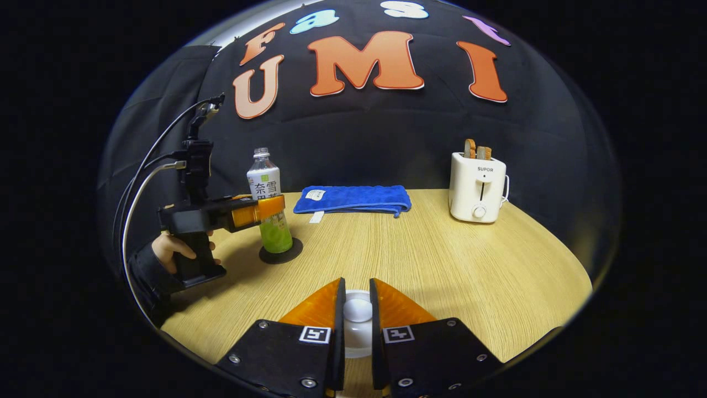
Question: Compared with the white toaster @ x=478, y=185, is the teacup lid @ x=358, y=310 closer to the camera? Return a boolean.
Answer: True

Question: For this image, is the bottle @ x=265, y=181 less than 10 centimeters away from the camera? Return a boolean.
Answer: False

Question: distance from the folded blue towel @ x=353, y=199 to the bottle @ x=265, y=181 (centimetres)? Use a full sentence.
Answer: The vector from the folded blue towel @ x=353, y=199 to the bottle @ x=265, y=181 has a length of 31.1 centimeters.

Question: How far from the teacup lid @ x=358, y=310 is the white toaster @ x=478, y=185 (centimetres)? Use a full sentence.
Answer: The teacup lid @ x=358, y=310 lies at a distance from the white toaster @ x=478, y=185 of about 36.8 centimeters.

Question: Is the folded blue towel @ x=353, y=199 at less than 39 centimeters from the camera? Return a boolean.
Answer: False

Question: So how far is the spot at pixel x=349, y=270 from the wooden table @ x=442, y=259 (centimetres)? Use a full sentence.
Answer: distance from the spot at pixel x=349, y=270 to the wooden table @ x=442, y=259 is roughly 15.8 centimeters

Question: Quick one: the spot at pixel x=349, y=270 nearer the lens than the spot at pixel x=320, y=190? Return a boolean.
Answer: True

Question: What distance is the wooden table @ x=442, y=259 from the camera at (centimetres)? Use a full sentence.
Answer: The z-distance from the camera to the wooden table @ x=442, y=259 is 26.2 centimeters.

